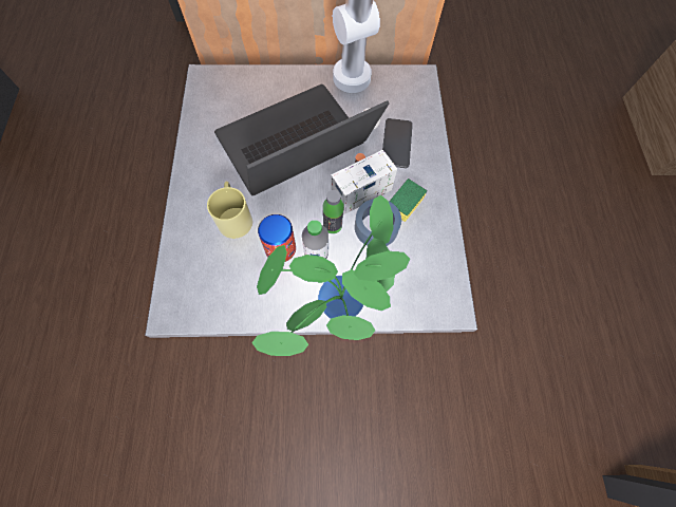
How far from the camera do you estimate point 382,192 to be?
3.274 ft

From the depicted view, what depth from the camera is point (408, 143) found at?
106.3 cm

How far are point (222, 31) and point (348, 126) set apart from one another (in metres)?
0.640

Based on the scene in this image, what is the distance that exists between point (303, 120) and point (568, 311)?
1.541 metres

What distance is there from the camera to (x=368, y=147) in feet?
3.493

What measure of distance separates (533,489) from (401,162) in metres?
1.428

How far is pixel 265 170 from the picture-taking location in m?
0.857

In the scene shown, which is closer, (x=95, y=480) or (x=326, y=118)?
(x=326, y=118)

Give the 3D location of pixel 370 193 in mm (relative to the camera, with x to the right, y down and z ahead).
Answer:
(78, -144, 962)

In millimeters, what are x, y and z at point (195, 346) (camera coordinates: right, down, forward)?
(-627, 413, 1762)

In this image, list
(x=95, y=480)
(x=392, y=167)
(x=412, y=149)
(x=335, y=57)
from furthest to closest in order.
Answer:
(x=95, y=480) → (x=335, y=57) → (x=412, y=149) → (x=392, y=167)

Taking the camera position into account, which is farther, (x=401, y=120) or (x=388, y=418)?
(x=388, y=418)

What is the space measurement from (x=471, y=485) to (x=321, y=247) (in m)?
1.309

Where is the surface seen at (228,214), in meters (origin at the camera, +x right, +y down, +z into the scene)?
(-0.267, -0.094, 0.974)

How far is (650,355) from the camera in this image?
5.880 ft

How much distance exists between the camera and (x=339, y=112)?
3.584ft

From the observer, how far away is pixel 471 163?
2.167 metres

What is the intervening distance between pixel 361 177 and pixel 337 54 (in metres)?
0.603

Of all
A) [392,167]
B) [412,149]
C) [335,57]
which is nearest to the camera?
[392,167]

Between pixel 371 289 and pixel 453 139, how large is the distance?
183.5 cm

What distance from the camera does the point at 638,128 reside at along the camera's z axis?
7.370ft

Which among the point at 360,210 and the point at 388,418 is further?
the point at 388,418

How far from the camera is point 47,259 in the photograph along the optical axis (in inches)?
74.91
